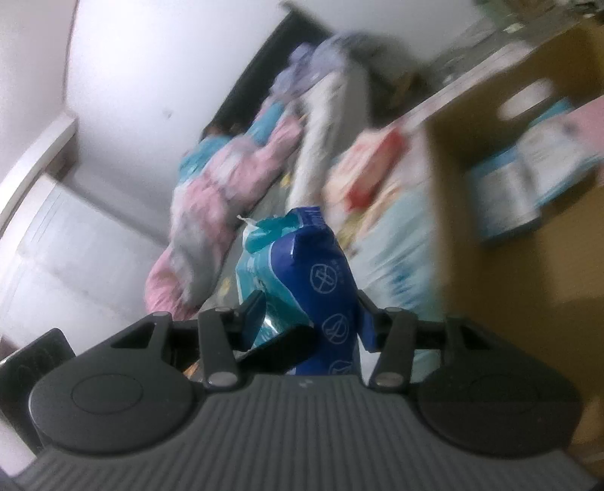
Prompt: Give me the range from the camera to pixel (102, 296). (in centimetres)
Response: I'd estimate 233.9 cm.

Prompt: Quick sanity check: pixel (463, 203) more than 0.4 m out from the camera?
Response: nope

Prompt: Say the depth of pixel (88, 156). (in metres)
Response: About 2.965 m.

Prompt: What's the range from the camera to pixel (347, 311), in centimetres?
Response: Roughly 11.9 cm from the viewpoint.

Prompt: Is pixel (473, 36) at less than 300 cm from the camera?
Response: yep

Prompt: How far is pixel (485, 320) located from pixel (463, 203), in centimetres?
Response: It's about 14.0 cm.

